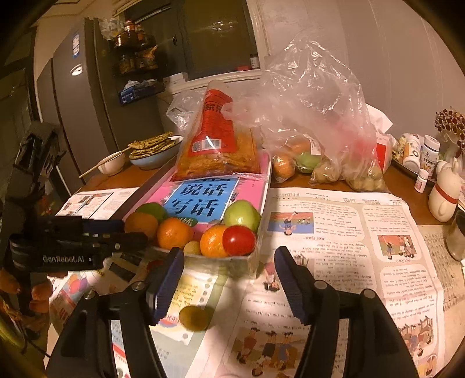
Measured across, the small red tomato comes to 2.8 cm.
Of the newspaper and the small red tomato, the one nearer the lens is the small red tomato.
